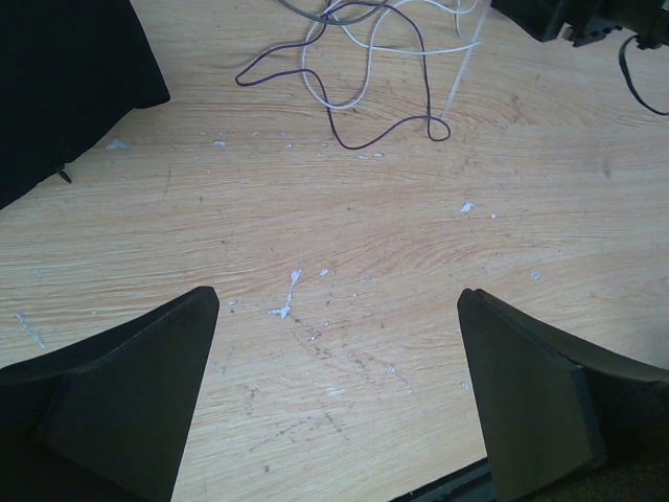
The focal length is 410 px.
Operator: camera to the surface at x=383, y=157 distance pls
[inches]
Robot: 13.8 inches.
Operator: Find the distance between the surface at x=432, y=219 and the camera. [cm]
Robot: 37.4 centimeters.
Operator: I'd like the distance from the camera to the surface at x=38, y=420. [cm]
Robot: About 6.2 centimeters.
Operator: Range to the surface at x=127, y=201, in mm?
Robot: It's 269 millimeters away.
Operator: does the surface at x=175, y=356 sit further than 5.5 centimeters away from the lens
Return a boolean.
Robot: True
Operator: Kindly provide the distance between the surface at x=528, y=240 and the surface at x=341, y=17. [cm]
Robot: Looks like 28.3 centimeters.
